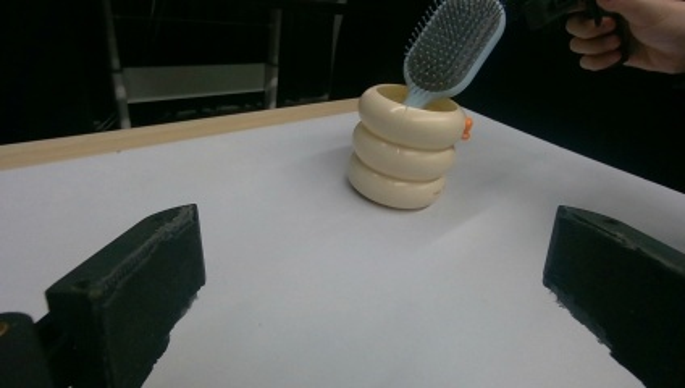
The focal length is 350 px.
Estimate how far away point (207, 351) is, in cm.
19.5
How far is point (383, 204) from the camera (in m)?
0.341
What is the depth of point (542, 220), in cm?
38.2
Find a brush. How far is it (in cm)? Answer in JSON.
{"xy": [458, 33], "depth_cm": 32.0}
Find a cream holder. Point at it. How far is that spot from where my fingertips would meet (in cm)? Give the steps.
Where the fingertips would meet: at (372, 217), depth ≈ 11.4 cm
Cream holder: at (406, 136), depth ≈ 30.1 cm
Forward = object depth - fingertip depth = 30.1 - 11.4 = 18.7 cm
Right of the fingertips ≈ 4.5 cm
Down from the fingertips ≈ -5.7 cm
Total distance = √(forward² + right² + down²) = √(18.7² + 4.5² + (-5.7)²) = 20.1 cm
